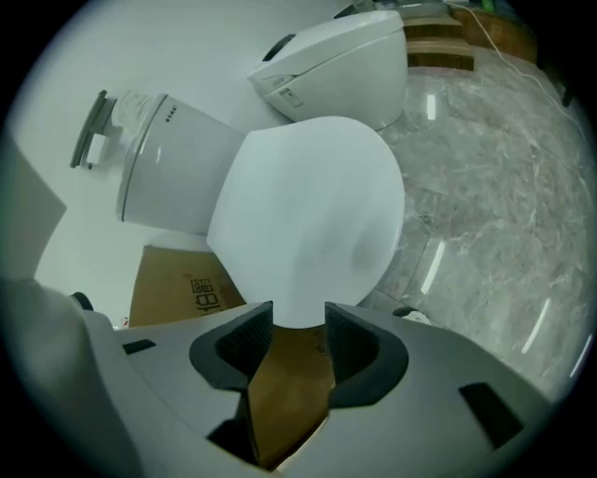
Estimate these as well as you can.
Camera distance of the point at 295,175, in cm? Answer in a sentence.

The point at 295,175 sits 21.4 centimetres from the camera.

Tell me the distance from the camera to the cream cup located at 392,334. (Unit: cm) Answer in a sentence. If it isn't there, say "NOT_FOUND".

NOT_FOUND

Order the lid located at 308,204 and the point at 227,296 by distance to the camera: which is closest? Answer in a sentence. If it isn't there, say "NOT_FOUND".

Of the lid located at 308,204 and the point at 227,296, the shallower in depth is the lid located at 308,204.

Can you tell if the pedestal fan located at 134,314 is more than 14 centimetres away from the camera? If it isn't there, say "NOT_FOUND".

NOT_FOUND

